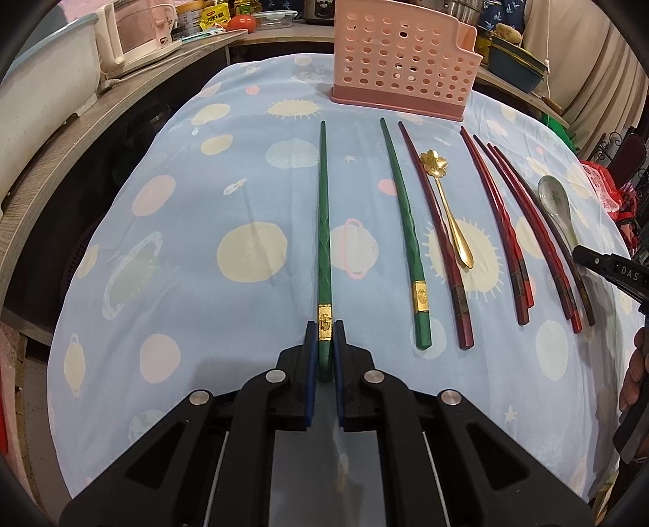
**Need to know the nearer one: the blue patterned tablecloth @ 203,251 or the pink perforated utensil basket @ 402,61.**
The blue patterned tablecloth.

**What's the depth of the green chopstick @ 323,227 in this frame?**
About 161 mm.

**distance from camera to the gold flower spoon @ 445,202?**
About 181 mm.

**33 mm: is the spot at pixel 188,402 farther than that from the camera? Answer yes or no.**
Yes.

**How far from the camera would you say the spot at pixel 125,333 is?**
About 114 mm.

